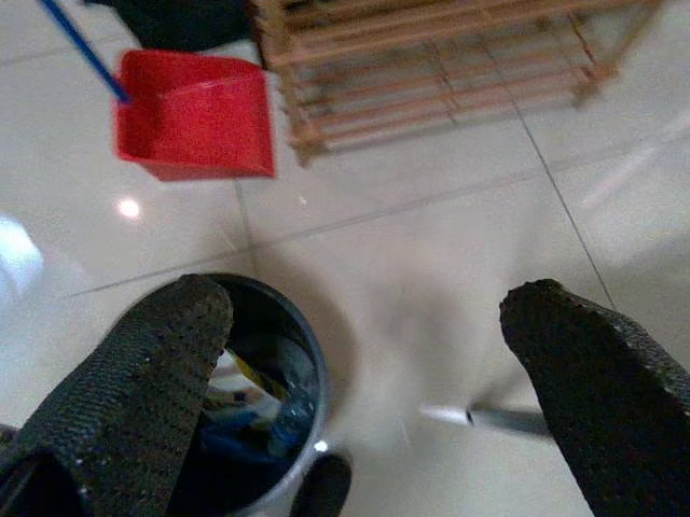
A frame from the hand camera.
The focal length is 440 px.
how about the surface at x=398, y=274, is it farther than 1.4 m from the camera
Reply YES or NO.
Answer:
NO
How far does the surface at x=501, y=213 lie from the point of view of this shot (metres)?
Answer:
0.743 m
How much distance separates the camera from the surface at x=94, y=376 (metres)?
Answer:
0.063 m
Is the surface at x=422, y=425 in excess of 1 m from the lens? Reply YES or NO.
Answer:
NO
